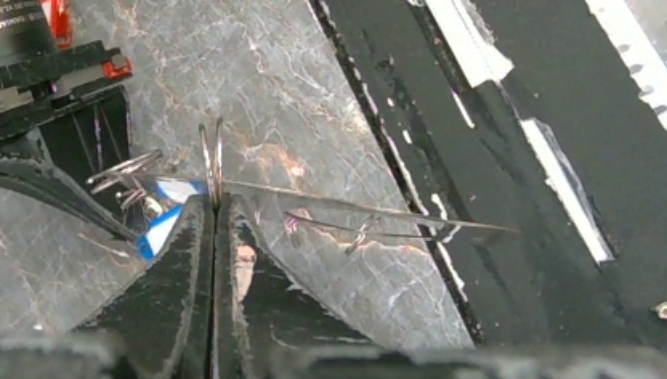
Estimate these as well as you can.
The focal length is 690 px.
The distance separating the surface at 162,156 and the surface at 340,36 is roughly 11.6 centimeters.
Measured in 3D, the distance from the surface at 335,23 to the surface at 521,93 is 9.9 centimeters.
The surface at 340,36 appears at a camera distance of 36.5 centimeters.
Seen from the camera, the surface at 335,23 lies at a depth of 36.6 centimeters.
The camera sees the surface at 605,163 at a depth of 33.7 centimeters.
The camera depth at the surface at 79,296 is 37.3 centimeters.
A straight line from the surface at 79,296 to the surface at 605,163 would be 27.4 centimeters long.
